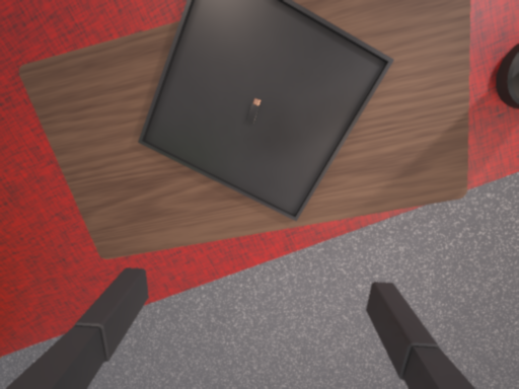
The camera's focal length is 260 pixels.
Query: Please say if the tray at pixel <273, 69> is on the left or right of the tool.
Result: right
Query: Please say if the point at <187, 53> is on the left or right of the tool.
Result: left
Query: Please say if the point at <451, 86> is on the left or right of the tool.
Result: right
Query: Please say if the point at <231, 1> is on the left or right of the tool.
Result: left
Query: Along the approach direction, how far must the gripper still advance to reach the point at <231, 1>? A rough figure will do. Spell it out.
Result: twenty-nine centimetres
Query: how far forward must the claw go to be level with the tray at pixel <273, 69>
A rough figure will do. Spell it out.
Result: twenty-nine centimetres
